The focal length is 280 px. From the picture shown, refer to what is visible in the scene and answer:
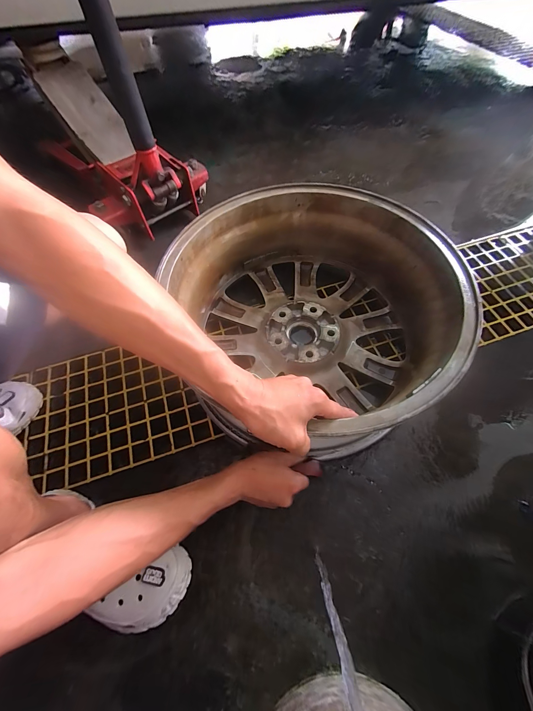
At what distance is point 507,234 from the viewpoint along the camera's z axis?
76.3cm

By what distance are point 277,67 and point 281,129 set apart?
742 mm

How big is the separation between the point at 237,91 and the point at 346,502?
173.5 centimetres

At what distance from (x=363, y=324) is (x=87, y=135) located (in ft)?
2.852

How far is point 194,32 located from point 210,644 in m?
2.977

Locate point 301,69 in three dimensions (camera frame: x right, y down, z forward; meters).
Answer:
(0.185, -1.499, 1.457)

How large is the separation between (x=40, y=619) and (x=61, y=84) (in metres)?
1.160

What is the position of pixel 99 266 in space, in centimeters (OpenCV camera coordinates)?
(-13.9, -7.4, 23.2)

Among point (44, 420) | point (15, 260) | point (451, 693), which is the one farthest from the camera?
point (44, 420)

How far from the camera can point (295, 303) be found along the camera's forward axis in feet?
1.990

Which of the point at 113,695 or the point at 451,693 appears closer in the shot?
the point at 451,693

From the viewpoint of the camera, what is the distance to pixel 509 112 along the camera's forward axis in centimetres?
108.2

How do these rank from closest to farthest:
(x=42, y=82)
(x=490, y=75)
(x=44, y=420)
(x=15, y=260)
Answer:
(x=15, y=260)
(x=44, y=420)
(x=42, y=82)
(x=490, y=75)

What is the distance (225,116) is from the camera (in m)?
1.194

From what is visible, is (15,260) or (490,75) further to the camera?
(490,75)

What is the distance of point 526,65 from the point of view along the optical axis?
1.394m

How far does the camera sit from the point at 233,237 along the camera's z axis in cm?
57.0

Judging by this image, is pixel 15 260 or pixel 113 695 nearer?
pixel 15 260

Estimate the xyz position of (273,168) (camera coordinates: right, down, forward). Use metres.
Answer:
(0.023, -0.652, 0.971)

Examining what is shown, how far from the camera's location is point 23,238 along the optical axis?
0.691 feet

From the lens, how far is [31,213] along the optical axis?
207mm

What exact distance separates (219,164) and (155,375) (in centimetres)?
85.1

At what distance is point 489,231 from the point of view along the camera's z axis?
0.777 metres
